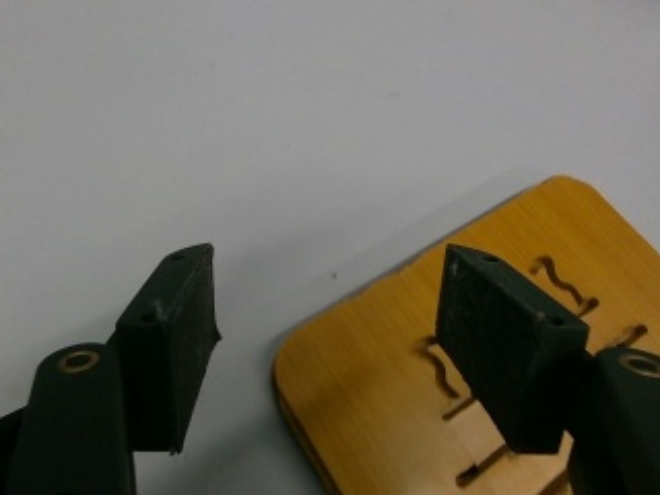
Estimate the true distance between the point at (176,174) and the point at (425,388).
[a] 22.4 cm [b] 5.8 cm [c] 11.4 cm [d] 43.9 cm
Answer:
c
Between the point at (514,106) and the point at (46,227), which is nearer the lens?
[a] the point at (46,227) [b] the point at (514,106)
Answer:
a
Is the point at (5,50) out past 8 cm from the camera?
[a] Yes [b] No
Answer:
a
Tell me the distance between the point at (5,50) and the point at (514,106).
[a] 37.9 cm [b] 22.3 cm [c] 64.4 cm
Answer:
b
Which one is closer to the lens, the point at (425,388) or the point at (176,174), in this image?
[a] the point at (176,174) [b] the point at (425,388)
Answer:
b
